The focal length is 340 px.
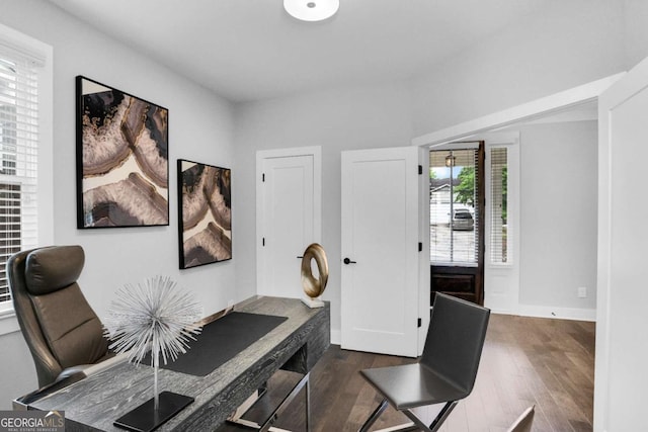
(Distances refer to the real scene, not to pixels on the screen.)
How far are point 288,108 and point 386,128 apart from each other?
3.94 ft

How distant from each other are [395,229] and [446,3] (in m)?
1.93

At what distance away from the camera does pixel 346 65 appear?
10.5 ft

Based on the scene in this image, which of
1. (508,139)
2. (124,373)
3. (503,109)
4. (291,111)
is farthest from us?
(508,139)

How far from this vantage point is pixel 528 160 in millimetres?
4719

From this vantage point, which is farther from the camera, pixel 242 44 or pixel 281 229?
pixel 281 229

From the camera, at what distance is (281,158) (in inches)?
158

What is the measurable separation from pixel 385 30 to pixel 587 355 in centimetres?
362

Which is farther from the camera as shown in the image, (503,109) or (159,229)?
(159,229)

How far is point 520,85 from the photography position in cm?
237

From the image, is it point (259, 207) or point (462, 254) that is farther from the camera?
point (462, 254)

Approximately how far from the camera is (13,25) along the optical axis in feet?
6.57

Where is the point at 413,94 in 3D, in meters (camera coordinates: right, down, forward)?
(0.92, -1.25, 3.49)

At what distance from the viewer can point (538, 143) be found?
4.67 m

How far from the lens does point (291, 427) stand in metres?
2.19

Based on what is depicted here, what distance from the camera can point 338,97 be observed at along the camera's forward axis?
3791mm

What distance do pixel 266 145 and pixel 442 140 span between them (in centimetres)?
203

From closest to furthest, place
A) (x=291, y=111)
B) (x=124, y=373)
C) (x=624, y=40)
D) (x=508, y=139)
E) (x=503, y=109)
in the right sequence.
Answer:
(x=124, y=373) → (x=624, y=40) → (x=503, y=109) → (x=291, y=111) → (x=508, y=139)

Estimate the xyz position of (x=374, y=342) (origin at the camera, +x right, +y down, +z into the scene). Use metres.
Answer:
(0.51, 1.30, 3.47)

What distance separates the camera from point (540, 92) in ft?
7.30

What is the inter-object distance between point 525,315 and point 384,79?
3.74 meters

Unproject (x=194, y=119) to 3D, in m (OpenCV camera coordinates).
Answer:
(-1.36, -1.01, 3.56)

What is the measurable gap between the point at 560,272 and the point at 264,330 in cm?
452
